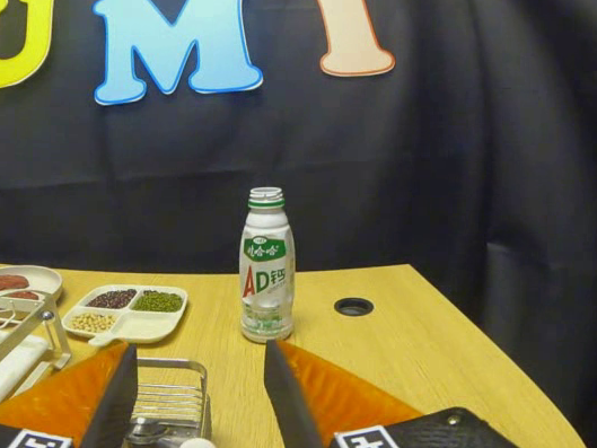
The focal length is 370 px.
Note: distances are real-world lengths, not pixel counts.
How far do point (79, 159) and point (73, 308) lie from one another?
381mm

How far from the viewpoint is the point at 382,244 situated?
77.6 centimetres

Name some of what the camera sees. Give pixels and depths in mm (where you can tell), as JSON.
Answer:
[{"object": "pale wooden table", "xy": [445, 345], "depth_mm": 394}, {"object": "green cap", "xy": [266, 198], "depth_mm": 376}, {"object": "small wire-mesh metal basket", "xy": [164, 447]}]

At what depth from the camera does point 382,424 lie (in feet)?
0.290

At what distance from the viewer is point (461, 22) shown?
26.40 inches

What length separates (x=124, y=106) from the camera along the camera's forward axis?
630 mm

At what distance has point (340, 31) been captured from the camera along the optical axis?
0.672 metres

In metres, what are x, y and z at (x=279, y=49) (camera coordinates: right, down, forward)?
(-0.020, -0.395, 0.661)

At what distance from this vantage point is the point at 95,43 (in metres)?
0.587

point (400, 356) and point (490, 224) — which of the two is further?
point (490, 224)

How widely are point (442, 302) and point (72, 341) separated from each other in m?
0.498

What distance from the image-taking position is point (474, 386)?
312mm

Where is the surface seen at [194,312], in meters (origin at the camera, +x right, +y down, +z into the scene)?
(-0.138, 0.141, 0.483)

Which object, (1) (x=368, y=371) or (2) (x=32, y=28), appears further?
(2) (x=32, y=28)

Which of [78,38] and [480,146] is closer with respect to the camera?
[78,38]

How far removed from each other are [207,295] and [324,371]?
0.449 m

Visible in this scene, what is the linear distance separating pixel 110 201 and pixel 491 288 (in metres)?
0.837

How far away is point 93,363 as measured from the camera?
112mm
